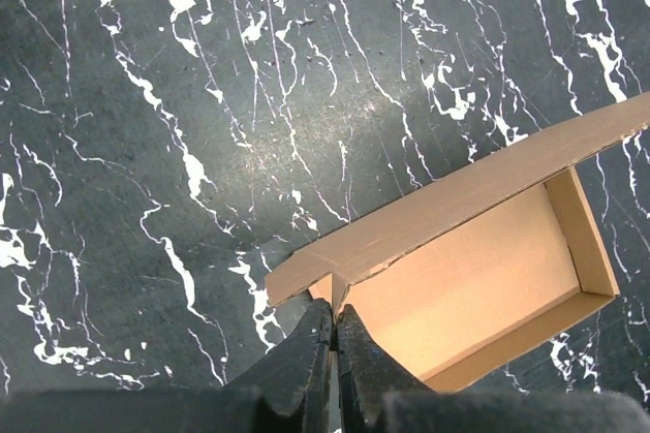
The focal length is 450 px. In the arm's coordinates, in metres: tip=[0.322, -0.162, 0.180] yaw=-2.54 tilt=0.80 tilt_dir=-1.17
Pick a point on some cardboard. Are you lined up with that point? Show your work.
Cardboard: pixel (468, 269)
Going straight down, the gripper lands at: (289, 256)
Offset right in the image ≈ 0.134 m
Offset up in the image ≈ -0.013 m
Image right, in the arm's axes = (cos(yaw), sin(yaw)) = (cos(-2.54), sin(-2.54)) = (-0.824, -0.566)
Image up, in the arm's axes = (-sin(yaw), cos(yaw)) = (0.566, -0.824)
Move = offset right × image right + offset up × image up = 0.134 × (-0.824, -0.566) + (-0.013) × (0.566, -0.824) = (-0.118, -0.065) m
Goal = tip + move = (0.322, -0.162) + (-0.118, -0.065) = (0.204, -0.227) m
Distance to move = √((-0.118)² + (-0.065)²) = 0.135 m
Lined up (within 0.02 m)? 0.135 ≥ 0.02, so no
